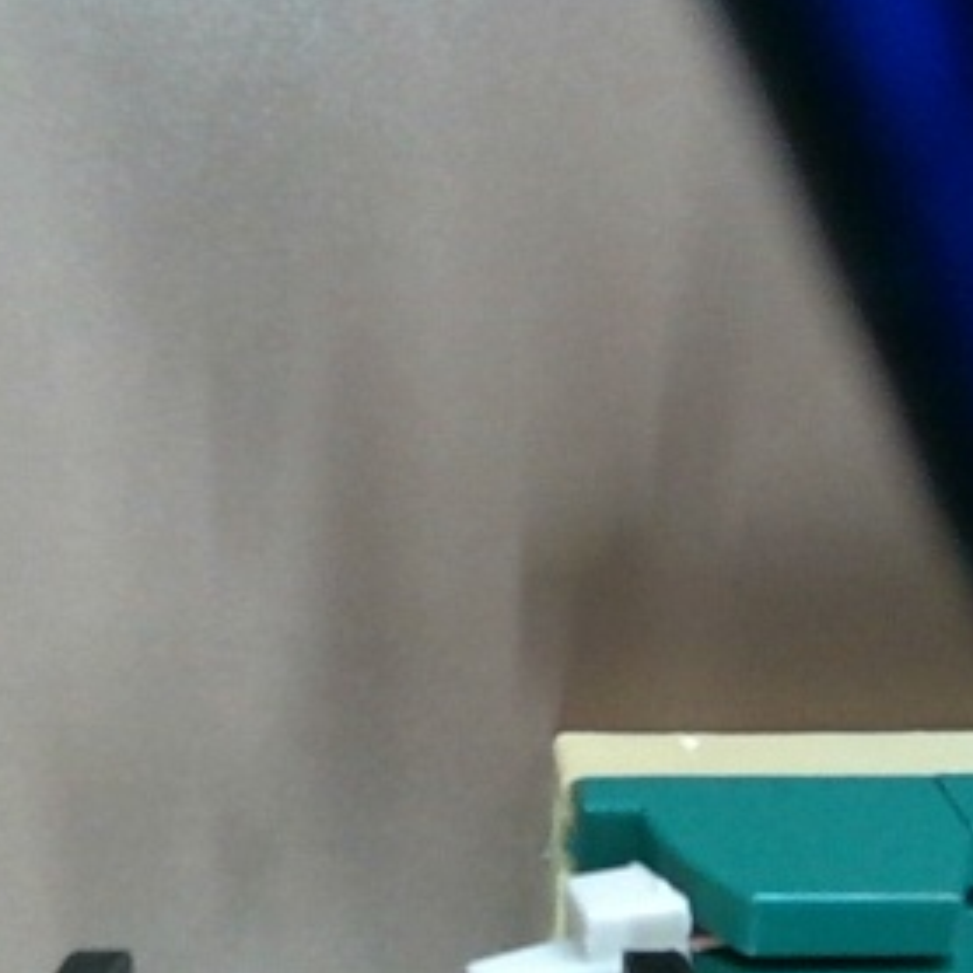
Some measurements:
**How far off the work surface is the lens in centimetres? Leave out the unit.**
19.3

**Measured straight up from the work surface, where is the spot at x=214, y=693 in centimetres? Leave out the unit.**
0.0

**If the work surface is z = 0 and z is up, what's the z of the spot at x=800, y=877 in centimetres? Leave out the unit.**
4.0

